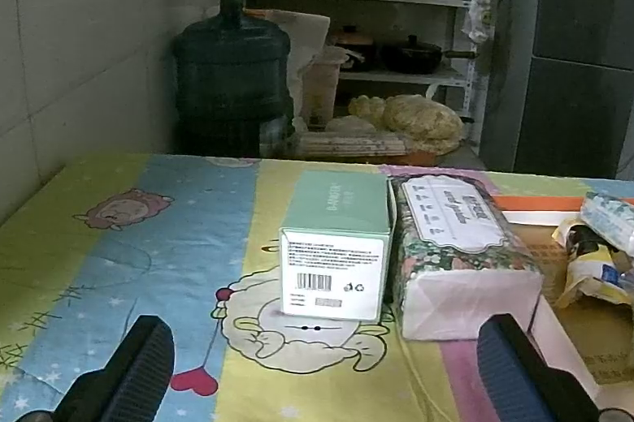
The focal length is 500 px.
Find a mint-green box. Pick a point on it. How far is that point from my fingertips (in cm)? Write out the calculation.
Where the fingertips would meet: at (328, 317), depth ≈ 13.1 cm
Mint-green box: at (335, 235), depth ≈ 28.8 cm
Forward = object depth - fingertip depth = 28.8 - 13.1 = 15.7 cm
Right of the fingertips ≈ 0.4 cm
Down from the fingertips ≈ -0.7 cm
Distance = sqrt(forward^2 + right^2 + down^2) = sqrt(15.7^2 + 0.4^2 + (-0.7)^2) = 15.7 cm
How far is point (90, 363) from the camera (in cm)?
25.9
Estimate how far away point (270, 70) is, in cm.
105.8
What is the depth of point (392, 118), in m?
1.399
